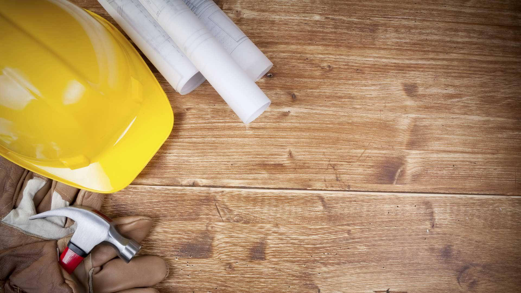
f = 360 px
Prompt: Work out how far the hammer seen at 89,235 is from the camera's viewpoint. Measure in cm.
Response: 41

